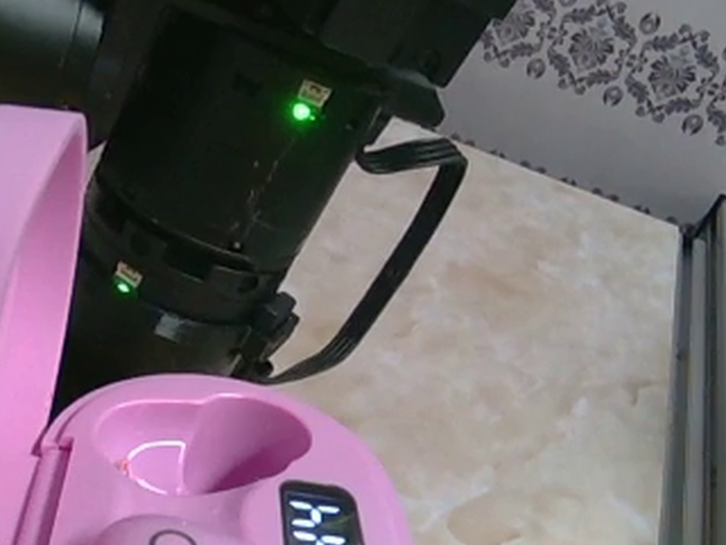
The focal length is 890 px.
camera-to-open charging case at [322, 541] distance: 88 millimeters.
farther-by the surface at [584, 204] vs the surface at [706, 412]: 152 millimeters.
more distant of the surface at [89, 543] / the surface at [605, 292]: The surface at [605, 292].
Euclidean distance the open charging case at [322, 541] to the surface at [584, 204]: 591 millimeters.
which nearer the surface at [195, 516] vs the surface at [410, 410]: The surface at [195, 516].
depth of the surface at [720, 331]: 572 millimeters.
